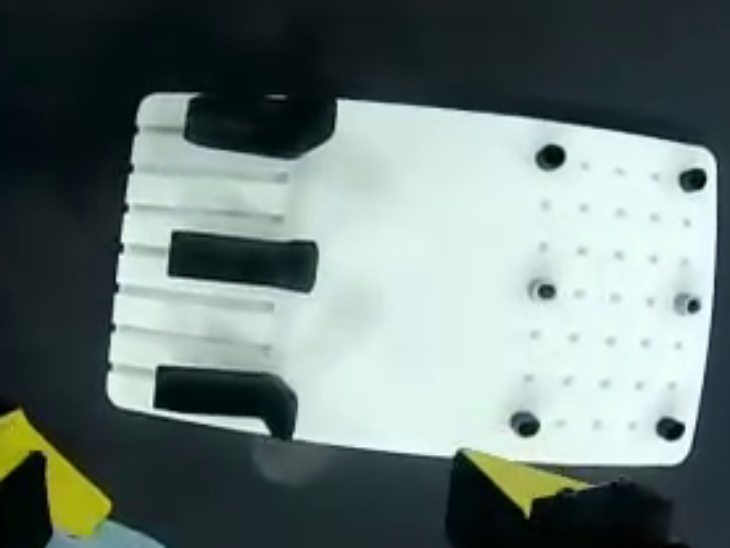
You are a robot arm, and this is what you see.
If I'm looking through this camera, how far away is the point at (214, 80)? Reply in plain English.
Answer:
0.258 m.
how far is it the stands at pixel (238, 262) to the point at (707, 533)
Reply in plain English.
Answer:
Best guess: 0.293 m.
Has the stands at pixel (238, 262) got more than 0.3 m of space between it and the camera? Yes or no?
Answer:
no
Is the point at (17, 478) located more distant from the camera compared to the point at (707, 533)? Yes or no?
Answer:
no
